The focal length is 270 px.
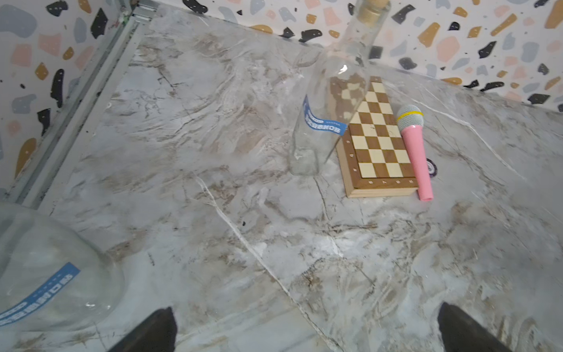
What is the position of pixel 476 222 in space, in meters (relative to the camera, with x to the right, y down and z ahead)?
(0.352, 0.079, 0.447)

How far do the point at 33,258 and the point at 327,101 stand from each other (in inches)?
10.53

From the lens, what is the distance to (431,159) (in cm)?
49.2

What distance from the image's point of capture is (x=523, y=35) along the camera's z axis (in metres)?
0.524

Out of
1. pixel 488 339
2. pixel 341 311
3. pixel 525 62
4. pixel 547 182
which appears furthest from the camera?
pixel 525 62

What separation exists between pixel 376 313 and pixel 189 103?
41.6 cm

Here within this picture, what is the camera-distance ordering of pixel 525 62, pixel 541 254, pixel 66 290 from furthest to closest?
pixel 525 62 > pixel 541 254 > pixel 66 290

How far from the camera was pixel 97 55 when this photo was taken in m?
0.495

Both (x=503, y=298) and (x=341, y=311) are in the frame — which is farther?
(x=503, y=298)

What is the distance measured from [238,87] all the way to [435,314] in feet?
1.535

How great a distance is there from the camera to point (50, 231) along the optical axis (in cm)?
21.7

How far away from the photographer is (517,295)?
1.310 feet

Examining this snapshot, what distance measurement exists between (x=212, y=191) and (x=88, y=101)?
0.237 metres

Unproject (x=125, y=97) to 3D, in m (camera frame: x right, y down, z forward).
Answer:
(-0.243, -0.117, 0.442)

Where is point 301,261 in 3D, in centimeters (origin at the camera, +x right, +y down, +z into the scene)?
(3.0, 11.2, 37.2)

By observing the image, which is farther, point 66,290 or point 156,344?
point 66,290

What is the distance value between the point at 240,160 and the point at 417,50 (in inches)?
19.17

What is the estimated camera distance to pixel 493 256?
0.423 meters

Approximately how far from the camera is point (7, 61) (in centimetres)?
36.9

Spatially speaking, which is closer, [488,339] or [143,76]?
[488,339]

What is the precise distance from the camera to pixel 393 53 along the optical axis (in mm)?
603

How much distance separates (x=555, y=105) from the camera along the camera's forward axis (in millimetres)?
659

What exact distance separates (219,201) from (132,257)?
119 millimetres
